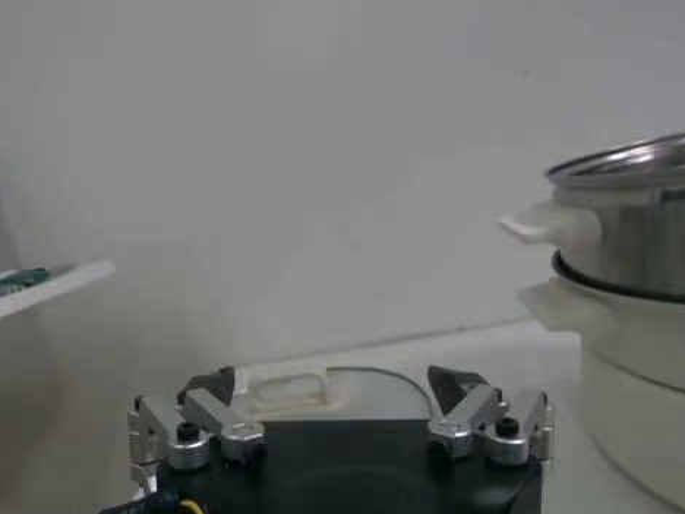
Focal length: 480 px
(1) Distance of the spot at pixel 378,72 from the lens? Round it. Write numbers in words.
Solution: sixty-four centimetres
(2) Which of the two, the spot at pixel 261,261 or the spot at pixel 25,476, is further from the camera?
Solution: the spot at pixel 25,476
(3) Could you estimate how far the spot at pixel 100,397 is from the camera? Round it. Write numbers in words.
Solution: seventy-eight centimetres
